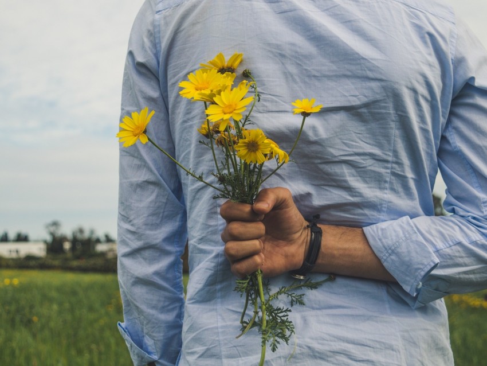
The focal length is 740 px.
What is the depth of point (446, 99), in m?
0.998
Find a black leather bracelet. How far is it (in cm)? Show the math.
Position in the image: (310, 250)
Endpoints: (302, 279), (319, 215)
Apparent size = √((319 - 302)² + (279 - 215)²) = 66 px
Physical size ≈ 8.3 cm
Depth = focal length × physical size / apparent size = 740 × 8.3 / 66 = 93.1 cm
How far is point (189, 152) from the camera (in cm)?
98.5
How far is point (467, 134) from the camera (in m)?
1.005
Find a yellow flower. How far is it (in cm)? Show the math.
Position in the image: (228, 105)
Endpoints: (208, 118), (248, 90)
Apparent size = √((248 - 208)² + (118 - 90)²) = 49 px
Physical size ≈ 5.4 cm
Depth = focal length × physical size / apparent size = 740 × 5.4 / 49 = 81.6 cm
